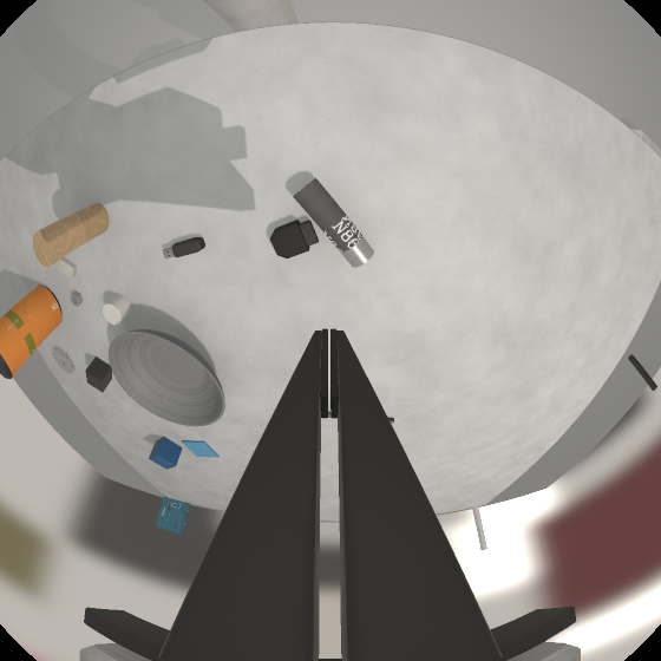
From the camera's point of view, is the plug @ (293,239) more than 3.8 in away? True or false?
true

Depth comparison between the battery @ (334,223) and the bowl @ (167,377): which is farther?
The bowl is deeper.

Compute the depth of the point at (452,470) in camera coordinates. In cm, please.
Roughly 46.1 cm.

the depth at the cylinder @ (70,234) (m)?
0.141 m from the camera.

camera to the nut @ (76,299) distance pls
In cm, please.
22.8 cm, roughly.

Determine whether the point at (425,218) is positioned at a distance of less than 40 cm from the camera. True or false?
true

